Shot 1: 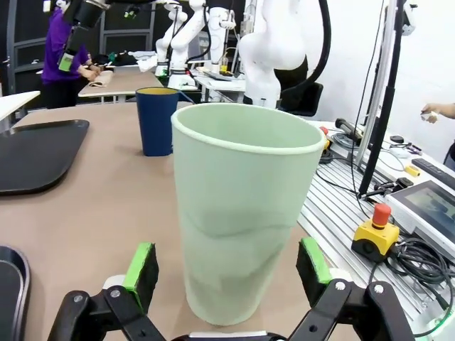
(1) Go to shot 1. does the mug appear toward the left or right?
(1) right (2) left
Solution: 2
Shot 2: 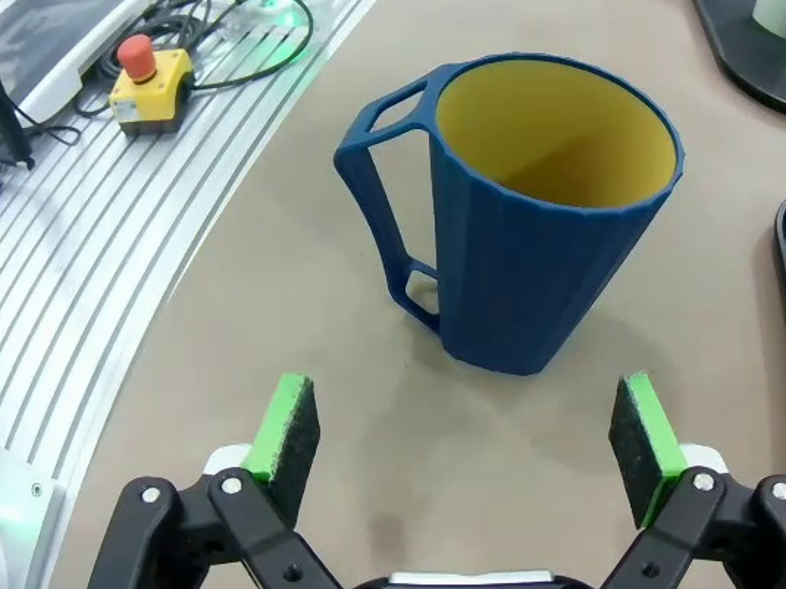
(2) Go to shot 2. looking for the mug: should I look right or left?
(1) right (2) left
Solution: 1
